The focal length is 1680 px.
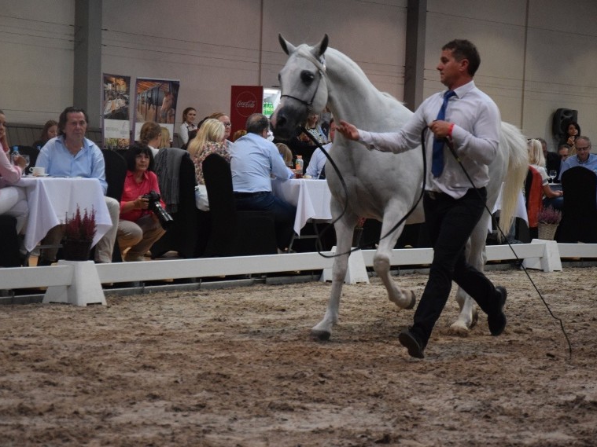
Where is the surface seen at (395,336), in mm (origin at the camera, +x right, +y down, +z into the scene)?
(595, 697, 10360)

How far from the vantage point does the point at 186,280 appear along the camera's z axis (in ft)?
48.0

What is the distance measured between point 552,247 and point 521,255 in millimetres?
559

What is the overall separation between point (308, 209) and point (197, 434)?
995 cm

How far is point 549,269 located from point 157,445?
13.0 metres

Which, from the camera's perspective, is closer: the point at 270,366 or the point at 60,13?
the point at 270,366

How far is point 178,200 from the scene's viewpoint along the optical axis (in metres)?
15.0

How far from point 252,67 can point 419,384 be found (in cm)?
2455

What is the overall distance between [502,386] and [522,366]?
0.99 meters

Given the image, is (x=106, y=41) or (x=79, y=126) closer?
(x=79, y=126)

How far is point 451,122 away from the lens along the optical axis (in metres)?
8.85

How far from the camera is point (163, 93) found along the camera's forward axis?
2680 centimetres

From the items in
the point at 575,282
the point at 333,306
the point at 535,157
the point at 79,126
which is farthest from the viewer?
the point at 535,157

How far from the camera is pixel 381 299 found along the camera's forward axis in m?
13.5

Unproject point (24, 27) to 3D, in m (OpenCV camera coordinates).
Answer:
(-4.29, -3.08, 26.34)

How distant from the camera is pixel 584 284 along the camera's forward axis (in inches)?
633

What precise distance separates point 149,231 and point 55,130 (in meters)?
6.56

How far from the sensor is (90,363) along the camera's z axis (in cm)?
816

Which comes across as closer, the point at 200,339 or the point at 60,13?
the point at 200,339

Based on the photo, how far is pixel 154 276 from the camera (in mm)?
13222

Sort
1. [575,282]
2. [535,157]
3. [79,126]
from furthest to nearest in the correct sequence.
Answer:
[535,157] > [575,282] > [79,126]

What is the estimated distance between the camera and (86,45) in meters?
27.2

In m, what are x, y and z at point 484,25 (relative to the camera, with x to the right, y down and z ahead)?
(4.42, -4.70, 39.89)
